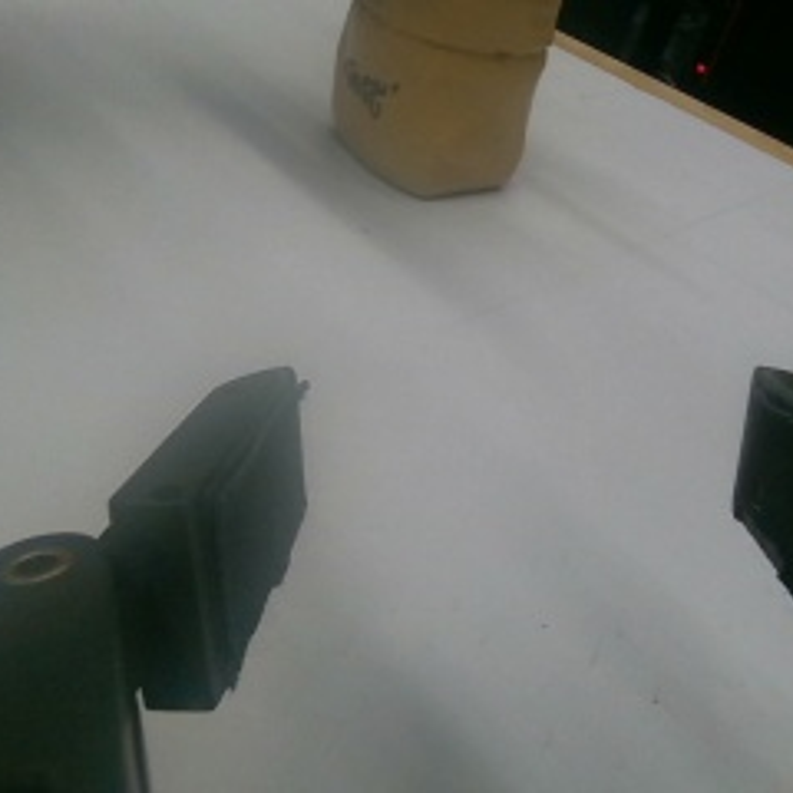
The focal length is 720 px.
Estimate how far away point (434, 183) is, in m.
0.277
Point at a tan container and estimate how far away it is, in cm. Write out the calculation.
Pixel: (434, 100)
Opposite edges: (339, 75), (528, 123)
Size in the image = √((528 - 339)² + (123 - 75)²) = 195 px
Actual size ≈ 7.5 cm
Depth = focal length · actual size / size in the image = 720 · 7.5 / 195 = 27.7 cm
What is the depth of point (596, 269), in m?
0.271
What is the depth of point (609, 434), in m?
0.203
